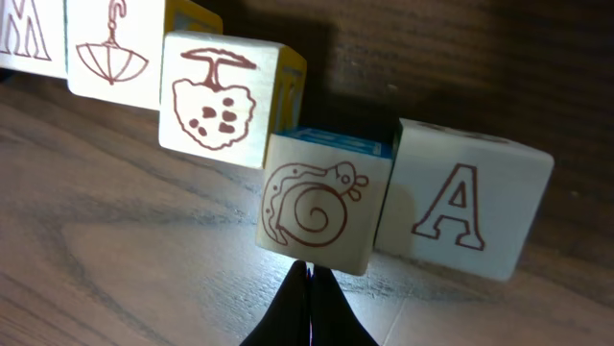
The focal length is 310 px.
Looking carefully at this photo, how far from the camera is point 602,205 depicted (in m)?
0.086

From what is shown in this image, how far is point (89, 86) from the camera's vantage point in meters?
0.084

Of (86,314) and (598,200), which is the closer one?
(598,200)

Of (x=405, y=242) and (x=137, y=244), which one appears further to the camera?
(x=137, y=244)

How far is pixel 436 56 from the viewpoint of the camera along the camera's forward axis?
0.089m

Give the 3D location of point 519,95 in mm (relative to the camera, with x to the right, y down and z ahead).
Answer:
(60, -21, 86)

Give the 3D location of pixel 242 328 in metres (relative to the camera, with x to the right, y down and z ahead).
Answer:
(-0.025, 0.063, 0.125)

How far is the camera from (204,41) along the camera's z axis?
7.4 cm

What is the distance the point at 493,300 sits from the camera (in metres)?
0.099

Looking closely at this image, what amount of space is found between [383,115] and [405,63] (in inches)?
0.63

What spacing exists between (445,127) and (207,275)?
10.2 cm

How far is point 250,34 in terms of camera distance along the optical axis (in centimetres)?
10.0

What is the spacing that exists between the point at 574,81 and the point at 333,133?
0.066 meters

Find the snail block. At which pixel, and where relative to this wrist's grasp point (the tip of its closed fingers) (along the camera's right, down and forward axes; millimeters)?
[322,202], offset (5, -28, -22)

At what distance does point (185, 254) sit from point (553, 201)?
127 millimetres

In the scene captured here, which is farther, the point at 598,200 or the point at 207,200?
the point at 207,200

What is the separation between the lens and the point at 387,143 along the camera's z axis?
3.82 inches

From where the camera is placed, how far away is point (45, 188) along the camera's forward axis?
0.136 meters
